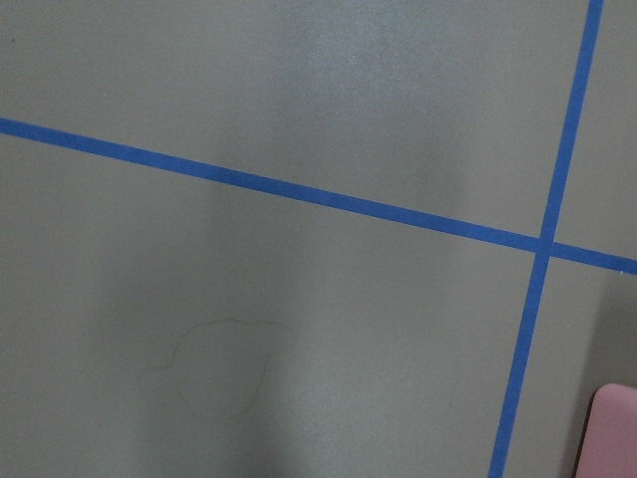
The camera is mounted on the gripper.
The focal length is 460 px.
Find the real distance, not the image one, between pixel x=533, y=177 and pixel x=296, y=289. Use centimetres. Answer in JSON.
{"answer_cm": 17.8}
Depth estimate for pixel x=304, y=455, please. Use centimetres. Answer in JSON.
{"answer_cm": 30.8}
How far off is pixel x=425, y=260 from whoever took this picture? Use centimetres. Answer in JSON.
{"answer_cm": 31.0}
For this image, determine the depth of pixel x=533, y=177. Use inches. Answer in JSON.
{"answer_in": 12.3}
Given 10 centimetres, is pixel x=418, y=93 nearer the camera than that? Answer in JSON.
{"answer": false}
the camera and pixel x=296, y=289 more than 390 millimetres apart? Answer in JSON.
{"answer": false}
